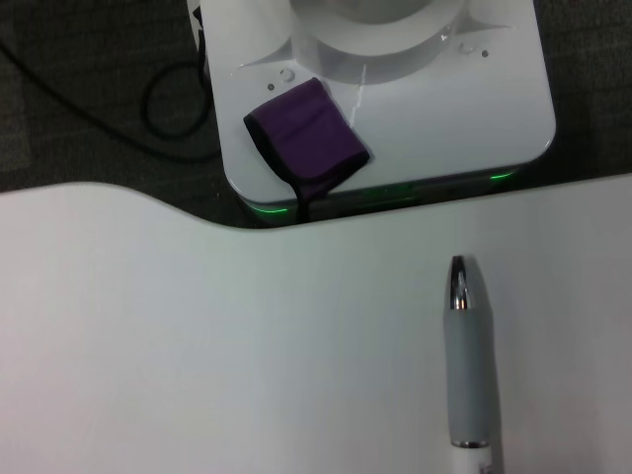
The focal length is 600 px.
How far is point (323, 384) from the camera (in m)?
0.186
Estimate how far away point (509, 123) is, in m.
0.693
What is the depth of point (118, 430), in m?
0.186
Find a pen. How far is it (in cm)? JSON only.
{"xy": [468, 410], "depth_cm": 17.7}
